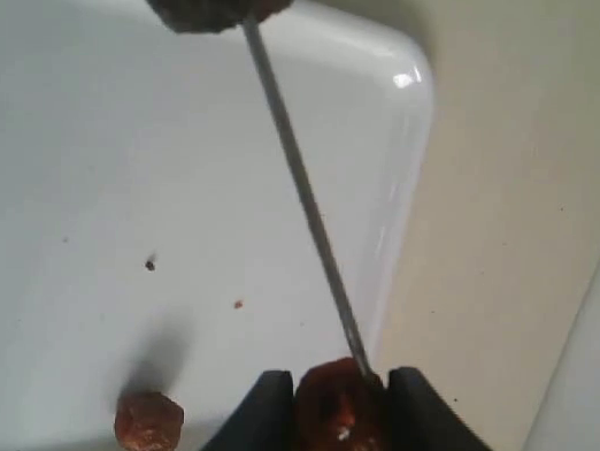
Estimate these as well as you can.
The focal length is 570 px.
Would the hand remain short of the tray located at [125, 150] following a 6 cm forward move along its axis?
Yes.
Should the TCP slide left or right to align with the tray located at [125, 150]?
left
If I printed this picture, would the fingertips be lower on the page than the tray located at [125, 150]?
Yes.
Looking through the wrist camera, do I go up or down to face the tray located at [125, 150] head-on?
up
